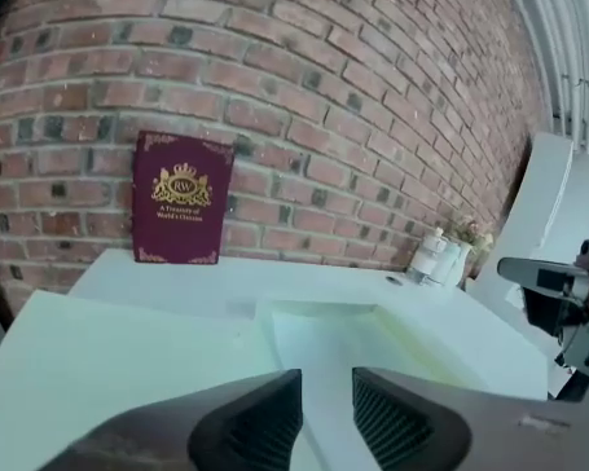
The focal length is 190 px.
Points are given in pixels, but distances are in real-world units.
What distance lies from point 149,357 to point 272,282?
0.805ft

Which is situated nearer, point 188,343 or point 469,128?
point 188,343

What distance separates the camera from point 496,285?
2.669 feet

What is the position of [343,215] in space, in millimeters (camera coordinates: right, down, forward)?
(125, -53, 492)

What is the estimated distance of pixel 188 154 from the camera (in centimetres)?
28.9

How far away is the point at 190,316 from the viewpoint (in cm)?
23.7

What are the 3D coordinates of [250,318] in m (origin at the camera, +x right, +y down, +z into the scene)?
(-0.065, 0.116, 0.260)

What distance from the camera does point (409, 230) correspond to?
606mm

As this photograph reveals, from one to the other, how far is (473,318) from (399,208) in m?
0.428

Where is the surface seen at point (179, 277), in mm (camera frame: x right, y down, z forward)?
(-197, 66, 309)

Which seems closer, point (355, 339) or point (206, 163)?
point (355, 339)

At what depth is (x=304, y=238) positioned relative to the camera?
47.7 cm

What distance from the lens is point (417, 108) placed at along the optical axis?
436 millimetres

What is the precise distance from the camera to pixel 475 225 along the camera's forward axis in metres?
0.544

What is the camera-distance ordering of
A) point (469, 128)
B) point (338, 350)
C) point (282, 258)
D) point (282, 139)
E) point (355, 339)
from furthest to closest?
point (469, 128) > point (282, 258) > point (282, 139) > point (355, 339) > point (338, 350)

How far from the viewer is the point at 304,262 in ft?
1.649

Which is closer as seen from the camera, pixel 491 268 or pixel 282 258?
pixel 282 258

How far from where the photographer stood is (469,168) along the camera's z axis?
60.4 cm

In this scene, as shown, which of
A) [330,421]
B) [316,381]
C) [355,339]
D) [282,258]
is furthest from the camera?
[282,258]

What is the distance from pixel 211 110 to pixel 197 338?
35.7cm

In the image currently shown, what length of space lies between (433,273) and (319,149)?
55.3cm

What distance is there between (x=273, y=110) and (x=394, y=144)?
31.4 cm

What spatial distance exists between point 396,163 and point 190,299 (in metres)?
0.565
